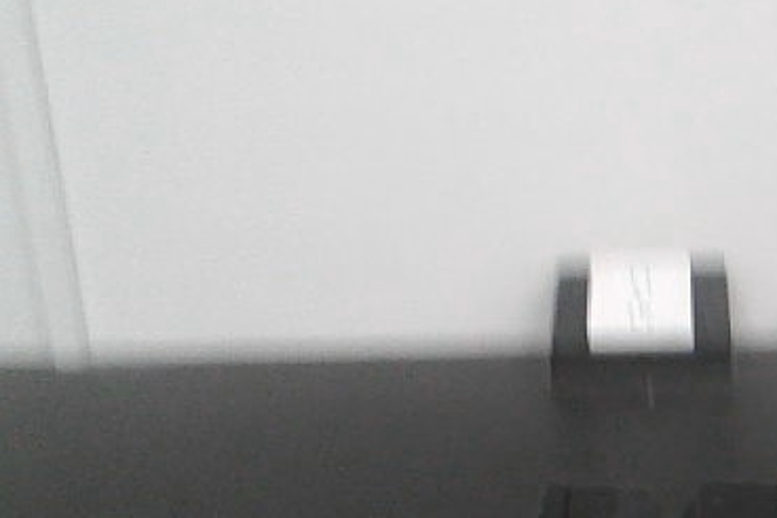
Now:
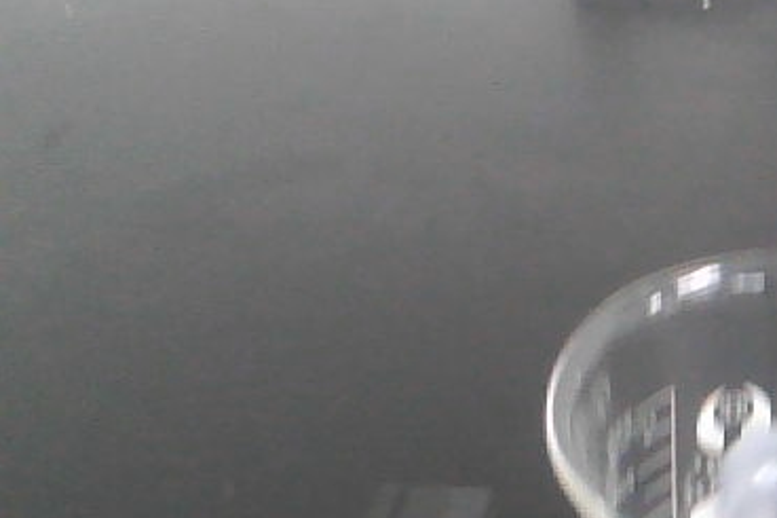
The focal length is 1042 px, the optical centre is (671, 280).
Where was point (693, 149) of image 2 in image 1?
[643, 502]
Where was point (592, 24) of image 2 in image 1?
[568, 419]
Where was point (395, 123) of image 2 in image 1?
[430, 494]
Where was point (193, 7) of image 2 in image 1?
[269, 418]
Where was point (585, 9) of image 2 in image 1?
[564, 409]
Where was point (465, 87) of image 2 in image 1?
[478, 467]
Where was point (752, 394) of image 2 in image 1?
out of view
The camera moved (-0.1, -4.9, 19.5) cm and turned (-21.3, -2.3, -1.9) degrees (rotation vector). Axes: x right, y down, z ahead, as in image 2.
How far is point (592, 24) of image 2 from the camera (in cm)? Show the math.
Same point in image 1: (568, 419)
Lens distortion: small
Corrected for the turn = (568, 419) rotated by (21.3, 2.3, 1.9) degrees = (611, 23)
Shift in x = 611 − 592 = 19 px
Pixels from centre = 611 − 671 = -60 px
Depth = (focal length × move right − pixels from centre × move ahead) / shift = (1042 × (-0.1) − (-60) × 19.5) / 19 = (-104.2 − (-1170)) / 19 = 1065.8 / 19 = 56.1 cm
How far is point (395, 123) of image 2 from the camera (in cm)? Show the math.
Same point in image 1: (430, 494)
Lens distortion: small
Corrected for the turn = (430, 494) rotated by (21.3, 2.3, 1.9) degrees = (475, 94)
Shift in x = 475 − 395 = 80 px
Pixels from centre = 475 − 671 = -196 px
Depth = (focal length × move right − pixels from centre × move ahead) / shift = (1042 × (-0.1) − (-196) × 19.5) / 80 = (-104.2 − (-3822)) / 80 = 3717.8 / 80 = 46.5 cm
